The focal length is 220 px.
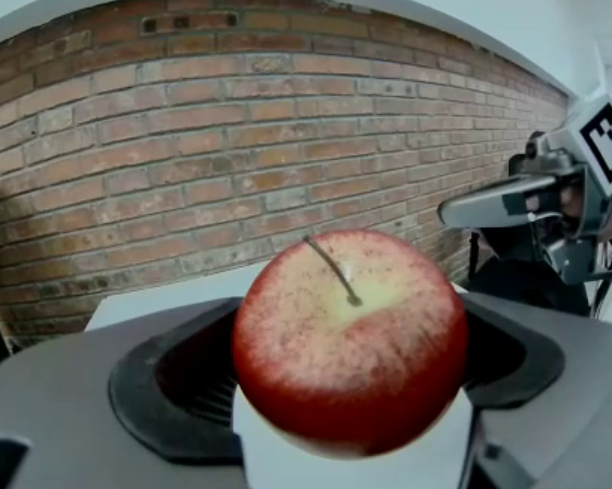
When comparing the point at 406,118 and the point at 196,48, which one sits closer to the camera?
the point at 196,48

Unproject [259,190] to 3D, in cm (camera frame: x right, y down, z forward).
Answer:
(-11.6, -12.8, 54.6)

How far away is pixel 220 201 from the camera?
1.726 ft

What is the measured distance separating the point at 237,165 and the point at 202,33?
314 millimetres

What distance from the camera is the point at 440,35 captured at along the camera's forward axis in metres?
0.483

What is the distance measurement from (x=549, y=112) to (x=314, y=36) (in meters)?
2.012

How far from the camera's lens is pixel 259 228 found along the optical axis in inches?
22.97

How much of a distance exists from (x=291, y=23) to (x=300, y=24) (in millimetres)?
23

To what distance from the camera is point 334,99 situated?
502mm

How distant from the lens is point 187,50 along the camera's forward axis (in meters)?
0.362

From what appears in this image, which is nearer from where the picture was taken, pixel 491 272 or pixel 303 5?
pixel 303 5

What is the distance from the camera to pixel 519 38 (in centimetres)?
42.9

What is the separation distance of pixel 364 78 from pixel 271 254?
553mm

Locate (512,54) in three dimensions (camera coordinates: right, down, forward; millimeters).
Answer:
(884, -804, 498)

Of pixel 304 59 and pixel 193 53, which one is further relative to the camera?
pixel 304 59

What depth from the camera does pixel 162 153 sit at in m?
0.442

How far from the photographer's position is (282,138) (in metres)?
0.509
